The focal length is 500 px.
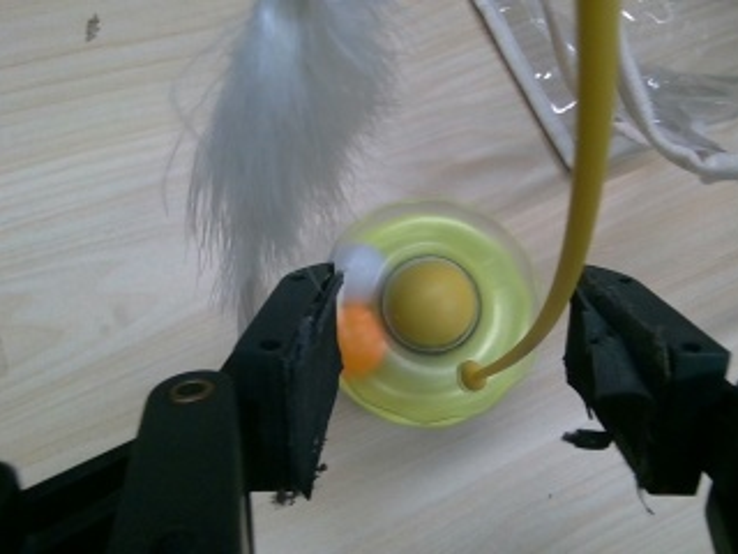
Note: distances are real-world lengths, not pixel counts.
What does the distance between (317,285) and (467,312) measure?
97 millimetres

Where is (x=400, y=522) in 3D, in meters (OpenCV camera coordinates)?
(0.014, 0.108, 0.219)

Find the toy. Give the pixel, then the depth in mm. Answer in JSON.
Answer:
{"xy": [434, 312], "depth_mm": 179}

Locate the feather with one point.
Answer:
[280, 128]

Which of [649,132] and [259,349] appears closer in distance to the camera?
[259,349]

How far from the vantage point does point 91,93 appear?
25.7 centimetres

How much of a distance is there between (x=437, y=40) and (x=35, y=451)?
277 mm

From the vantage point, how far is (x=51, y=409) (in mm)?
222

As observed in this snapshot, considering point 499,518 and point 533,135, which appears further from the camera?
point 533,135

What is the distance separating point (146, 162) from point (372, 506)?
0.632 ft

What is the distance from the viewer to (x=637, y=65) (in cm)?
28.4

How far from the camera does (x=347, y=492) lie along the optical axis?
0.22 m

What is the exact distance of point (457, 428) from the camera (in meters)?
0.23

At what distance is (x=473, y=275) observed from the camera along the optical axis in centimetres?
18.8

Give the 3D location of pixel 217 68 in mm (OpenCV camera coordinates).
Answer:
(-77, -108, 265)

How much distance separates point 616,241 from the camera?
10.15 inches

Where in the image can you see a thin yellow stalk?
(586,174)

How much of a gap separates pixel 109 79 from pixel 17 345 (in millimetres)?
133

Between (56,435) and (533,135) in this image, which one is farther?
(533,135)

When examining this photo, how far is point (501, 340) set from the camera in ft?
0.60
